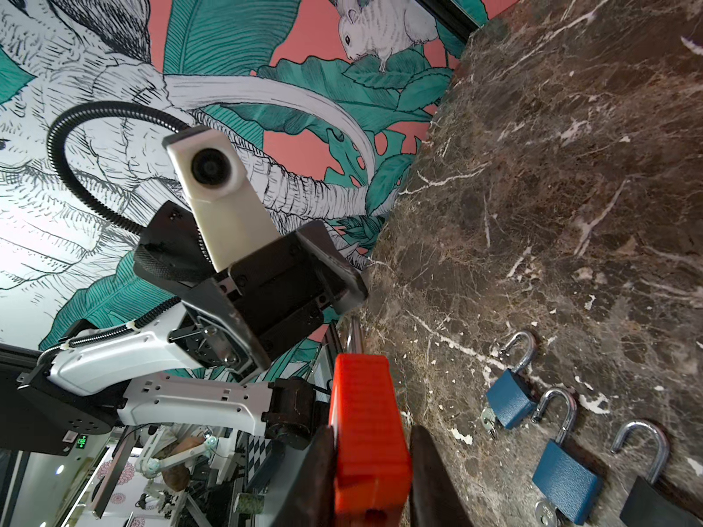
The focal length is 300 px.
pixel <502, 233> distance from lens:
35.2 centimeters
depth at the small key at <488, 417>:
27.9 centimeters
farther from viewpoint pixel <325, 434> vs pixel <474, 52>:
pixel <474, 52>
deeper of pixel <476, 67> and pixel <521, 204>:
pixel <476, 67>
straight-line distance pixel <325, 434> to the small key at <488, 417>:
26.1 centimeters
